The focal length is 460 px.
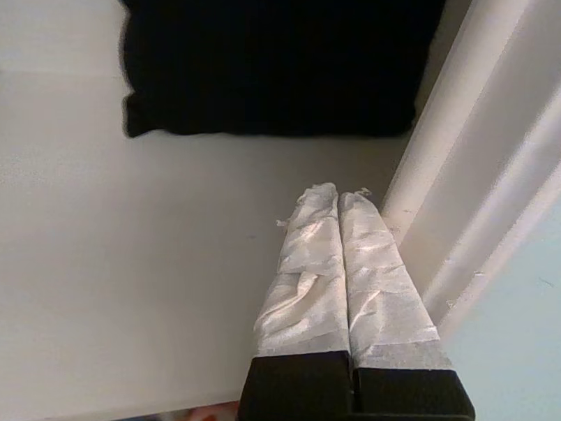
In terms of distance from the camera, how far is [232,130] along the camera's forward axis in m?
0.62

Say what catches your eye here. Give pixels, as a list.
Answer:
- door frame strip [548, 166]
- shelf board [88, 244]
- big dark folded cloth [275, 47]

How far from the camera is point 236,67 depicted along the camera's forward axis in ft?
1.87

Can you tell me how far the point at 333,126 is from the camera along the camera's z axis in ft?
2.13

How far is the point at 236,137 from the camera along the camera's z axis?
622mm

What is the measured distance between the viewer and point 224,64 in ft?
1.85

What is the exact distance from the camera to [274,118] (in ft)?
2.03
